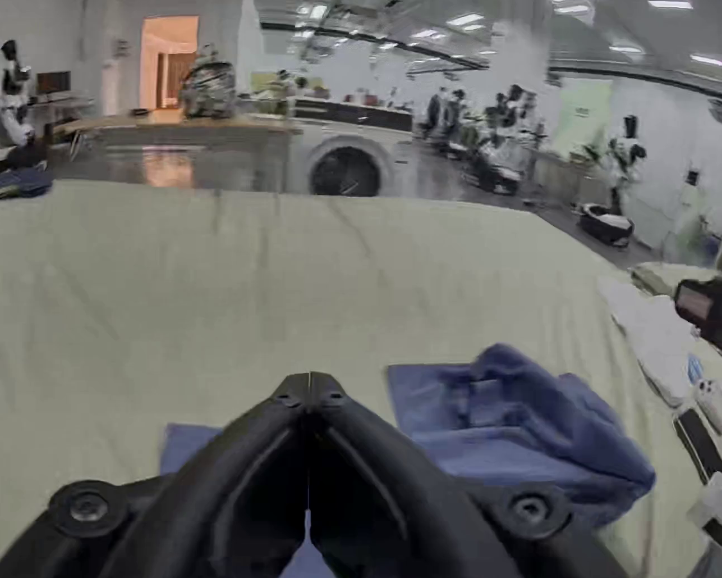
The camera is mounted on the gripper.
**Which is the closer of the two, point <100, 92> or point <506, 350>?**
Comparing point <100, 92> and point <506, 350>, the smaller distance from the camera belongs to point <506, 350>.

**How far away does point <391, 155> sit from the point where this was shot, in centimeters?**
From where the picture was taken, point <391, 155> is about 142 cm away.

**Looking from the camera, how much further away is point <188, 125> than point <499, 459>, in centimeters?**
Point <188, 125> sits deeper in the scene than point <499, 459>, by 62 cm.

